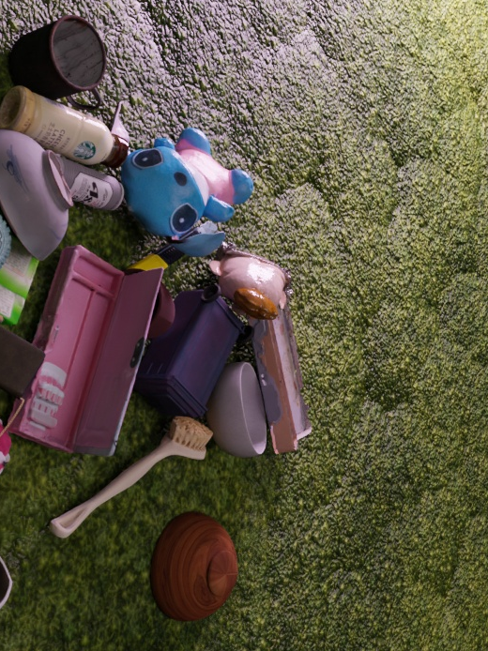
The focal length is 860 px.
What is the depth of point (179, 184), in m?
1.084
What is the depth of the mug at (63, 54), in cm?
100.4
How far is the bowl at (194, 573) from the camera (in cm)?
116.7
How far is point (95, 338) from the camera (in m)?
0.935
